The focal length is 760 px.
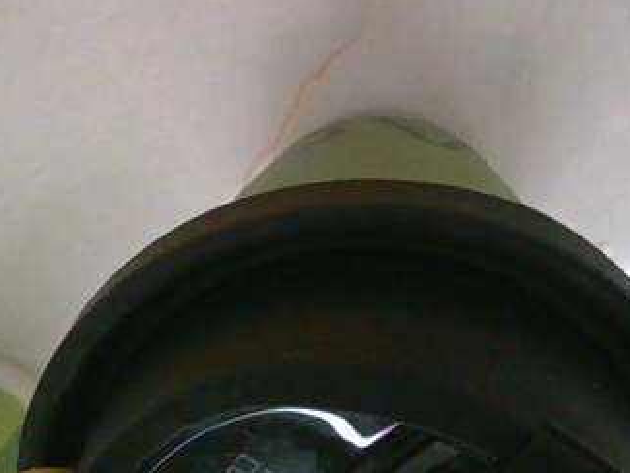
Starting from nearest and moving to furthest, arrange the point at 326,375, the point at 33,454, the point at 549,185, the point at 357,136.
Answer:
the point at 326,375 → the point at 33,454 → the point at 357,136 → the point at 549,185

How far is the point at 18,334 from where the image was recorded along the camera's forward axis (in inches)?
8.77

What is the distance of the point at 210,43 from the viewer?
18.7cm

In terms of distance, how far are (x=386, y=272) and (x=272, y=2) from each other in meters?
0.118

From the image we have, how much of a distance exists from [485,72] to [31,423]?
13.1 cm

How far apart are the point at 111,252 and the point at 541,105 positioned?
119mm

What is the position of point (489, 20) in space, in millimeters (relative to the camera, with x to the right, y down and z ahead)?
(41, -51, 177)

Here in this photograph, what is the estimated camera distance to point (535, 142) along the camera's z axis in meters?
0.187

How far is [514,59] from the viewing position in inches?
7.09

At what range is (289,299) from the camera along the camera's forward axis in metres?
0.080

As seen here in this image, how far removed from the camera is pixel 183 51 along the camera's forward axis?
0.617ft

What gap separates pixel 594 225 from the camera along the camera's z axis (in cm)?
19.3

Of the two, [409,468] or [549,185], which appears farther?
[549,185]

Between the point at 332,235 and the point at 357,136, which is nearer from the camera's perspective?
the point at 332,235

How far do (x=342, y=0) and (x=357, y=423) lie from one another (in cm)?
12.8

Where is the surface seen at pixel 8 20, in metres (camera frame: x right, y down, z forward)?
(-0.075, -0.053, 0.190)

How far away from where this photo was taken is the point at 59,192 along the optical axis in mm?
205
